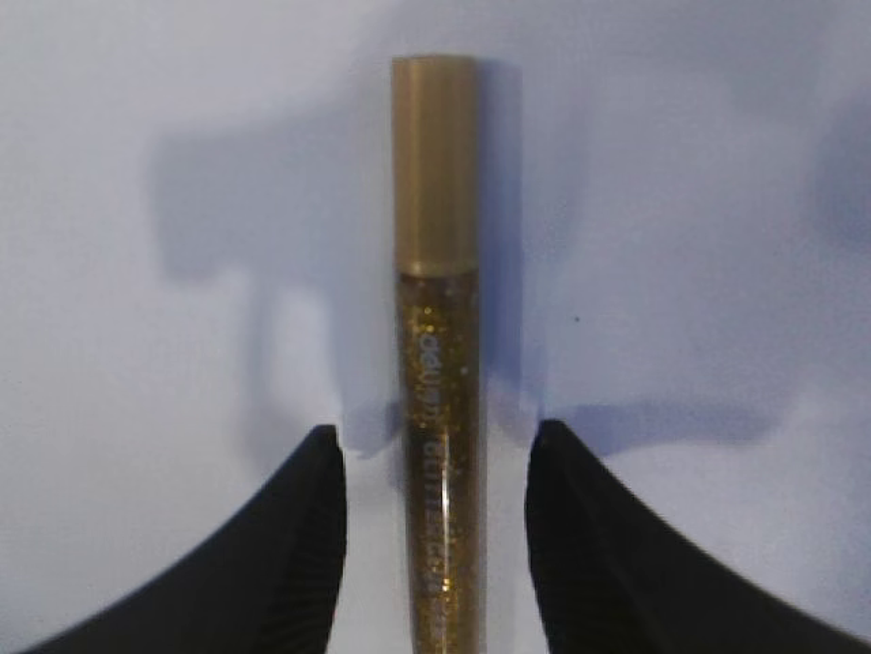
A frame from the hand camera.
What 3D move, in the hand's own frame, puts the fingertips on the gold glitter glue pen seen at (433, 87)?
Right by 0.1 cm; up by 6.1 cm; forward by 0.4 cm.

